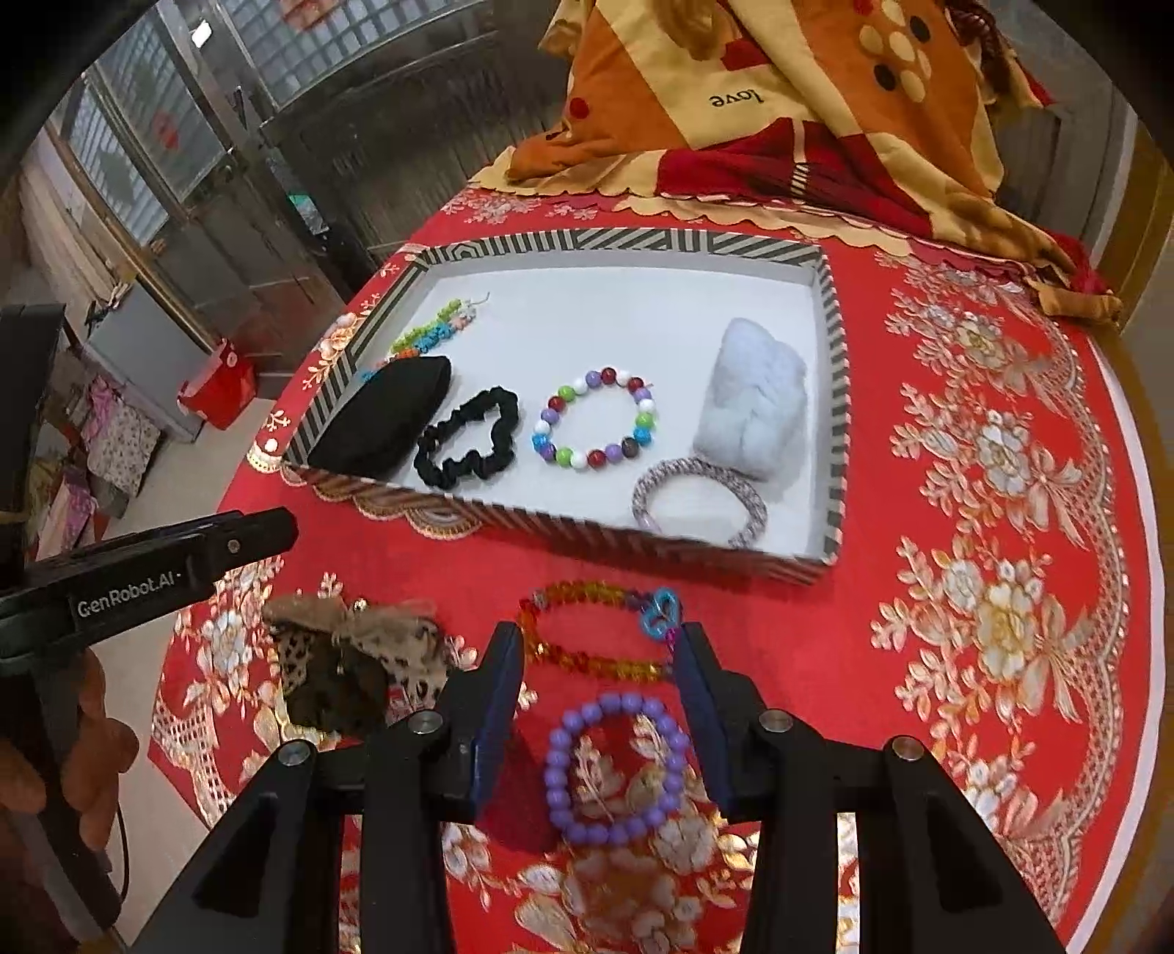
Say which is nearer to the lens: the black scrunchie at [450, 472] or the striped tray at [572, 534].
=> the striped tray
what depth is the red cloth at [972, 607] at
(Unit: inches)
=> around 6.5 in
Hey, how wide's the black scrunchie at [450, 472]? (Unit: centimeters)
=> around 6.8 cm
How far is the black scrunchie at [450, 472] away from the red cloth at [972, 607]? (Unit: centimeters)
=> around 28.9 cm
